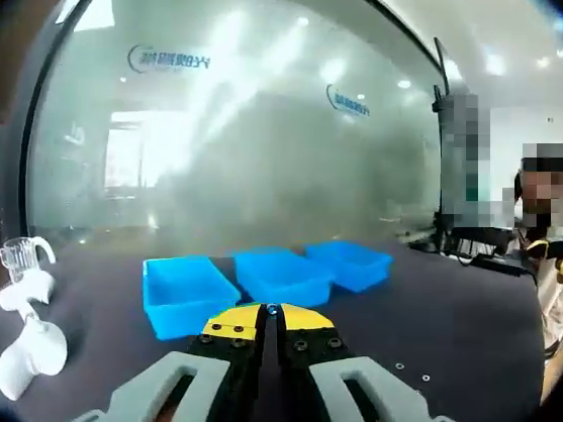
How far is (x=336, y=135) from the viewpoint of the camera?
0.705 metres

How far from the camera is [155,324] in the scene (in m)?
0.187

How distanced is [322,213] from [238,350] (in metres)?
0.663

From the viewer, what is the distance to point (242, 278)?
1.179 ft

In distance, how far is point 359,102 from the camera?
757 mm

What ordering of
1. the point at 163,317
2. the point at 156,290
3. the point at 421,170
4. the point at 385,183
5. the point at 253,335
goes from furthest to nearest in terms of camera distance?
1. the point at 421,170
2. the point at 385,183
3. the point at 156,290
4. the point at 163,317
5. the point at 253,335

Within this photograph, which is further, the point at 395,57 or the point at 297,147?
the point at 395,57

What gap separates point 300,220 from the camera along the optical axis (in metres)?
0.666

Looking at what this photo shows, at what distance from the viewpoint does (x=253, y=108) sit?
0.545 metres

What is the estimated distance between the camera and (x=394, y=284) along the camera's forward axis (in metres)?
0.381

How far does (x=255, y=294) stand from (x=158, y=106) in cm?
48.2

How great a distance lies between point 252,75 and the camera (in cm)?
52.8

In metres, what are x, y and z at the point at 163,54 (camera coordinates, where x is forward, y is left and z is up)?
(0.392, 0.312, 0.425)

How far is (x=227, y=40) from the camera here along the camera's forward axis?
47.1 cm

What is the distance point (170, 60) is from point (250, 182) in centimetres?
42.0

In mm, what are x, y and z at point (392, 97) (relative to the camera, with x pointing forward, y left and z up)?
(887, -580, 587)

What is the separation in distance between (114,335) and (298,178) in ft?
1.960

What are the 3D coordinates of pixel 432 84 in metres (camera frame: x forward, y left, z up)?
(1.224, -1.276, 1.062)

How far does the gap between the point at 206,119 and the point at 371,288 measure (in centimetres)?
54.2

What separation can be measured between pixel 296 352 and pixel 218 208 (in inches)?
19.82

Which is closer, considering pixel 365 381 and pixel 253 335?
pixel 365 381

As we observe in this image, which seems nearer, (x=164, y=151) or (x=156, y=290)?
(x=156, y=290)

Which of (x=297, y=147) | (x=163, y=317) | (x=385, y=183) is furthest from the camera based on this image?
(x=385, y=183)
